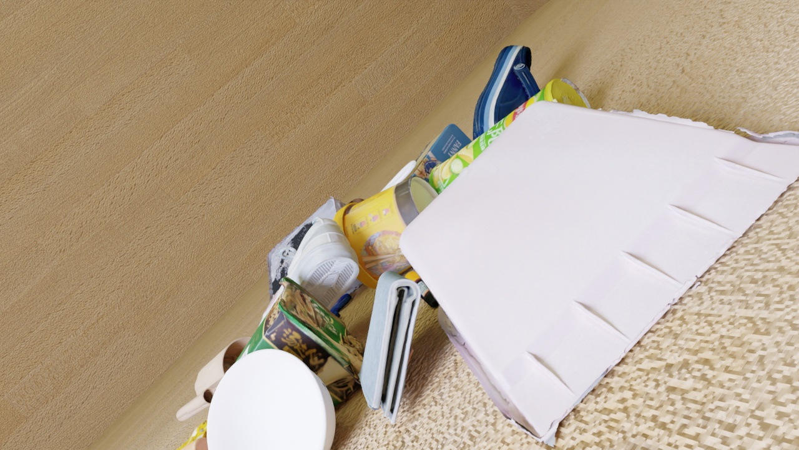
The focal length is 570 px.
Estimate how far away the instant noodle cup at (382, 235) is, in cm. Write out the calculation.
Edge pixels: (344, 234), (437, 194)
Real span ~ 12.8 cm
Span in pixels = sqrt((437 - 344)**2 + (234 - 194)**2) = 101 px
Distance = focal length * real span / span in pixels = 570 * 12.8 / 101 = 72.2 cm
